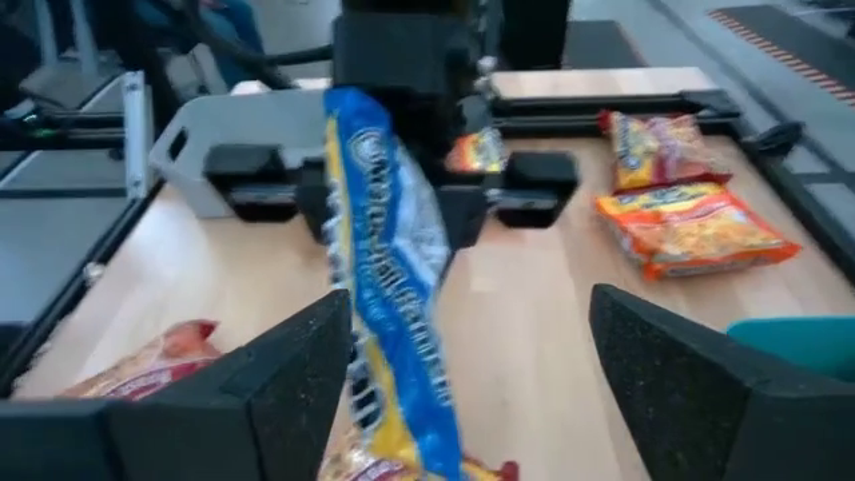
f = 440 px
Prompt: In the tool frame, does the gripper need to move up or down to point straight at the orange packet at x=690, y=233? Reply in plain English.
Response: In the end effector's frame, the vertical direction toward the orange packet at x=690, y=233 is down.

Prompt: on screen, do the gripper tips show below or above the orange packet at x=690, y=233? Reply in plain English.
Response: In the photo, the gripper tips are below the orange packet at x=690, y=233.

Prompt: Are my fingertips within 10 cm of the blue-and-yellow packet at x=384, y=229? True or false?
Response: true

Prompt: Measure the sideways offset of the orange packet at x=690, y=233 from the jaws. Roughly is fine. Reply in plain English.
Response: The left/right gap between the gripper fingers and the orange packet at x=690, y=233 measures 22 cm to the right.

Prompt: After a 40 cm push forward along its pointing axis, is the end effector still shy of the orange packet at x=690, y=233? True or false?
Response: false

